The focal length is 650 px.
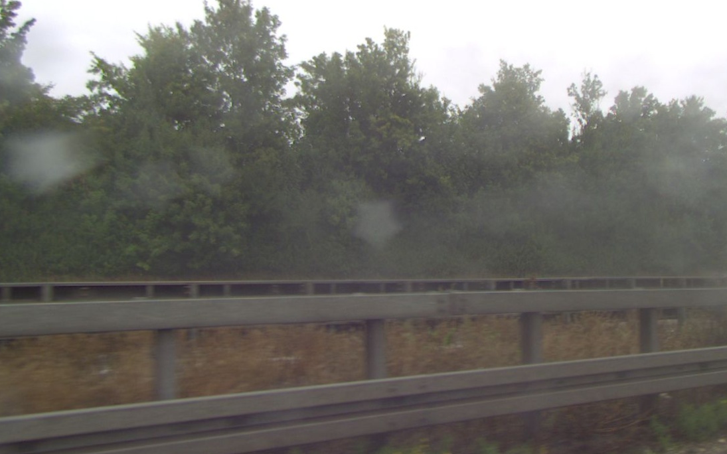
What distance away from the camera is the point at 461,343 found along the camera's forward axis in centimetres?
651

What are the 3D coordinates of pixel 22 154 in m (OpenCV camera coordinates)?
(-13.23, -2.69, 25.97)

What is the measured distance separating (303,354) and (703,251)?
4754cm

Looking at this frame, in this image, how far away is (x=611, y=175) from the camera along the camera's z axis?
42563 mm

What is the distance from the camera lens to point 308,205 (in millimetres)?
30979

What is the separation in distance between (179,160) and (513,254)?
19111 millimetres

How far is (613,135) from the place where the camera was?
1717 inches

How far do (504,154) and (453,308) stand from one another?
35.1 m

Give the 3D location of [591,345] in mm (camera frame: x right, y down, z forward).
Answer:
(2048, 1021, 5774)

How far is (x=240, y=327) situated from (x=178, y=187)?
78.5ft

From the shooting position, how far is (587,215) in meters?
40.7

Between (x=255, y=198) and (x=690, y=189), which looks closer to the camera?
(x=255, y=198)

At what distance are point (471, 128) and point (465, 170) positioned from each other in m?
2.85

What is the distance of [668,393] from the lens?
5922mm

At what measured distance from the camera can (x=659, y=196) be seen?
1742 inches

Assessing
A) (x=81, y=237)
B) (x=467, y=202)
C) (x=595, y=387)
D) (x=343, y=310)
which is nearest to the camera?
(x=343, y=310)

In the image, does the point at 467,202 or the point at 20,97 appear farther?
the point at 467,202

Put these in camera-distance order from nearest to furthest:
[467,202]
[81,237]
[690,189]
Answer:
1. [81,237]
2. [467,202]
3. [690,189]

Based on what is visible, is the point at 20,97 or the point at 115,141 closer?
the point at 115,141

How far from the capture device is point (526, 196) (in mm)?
41740

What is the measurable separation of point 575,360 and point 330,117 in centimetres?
3124

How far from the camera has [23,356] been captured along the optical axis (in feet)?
14.0

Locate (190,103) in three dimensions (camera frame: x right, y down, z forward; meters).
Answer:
(-8.12, -5.60, 31.19)
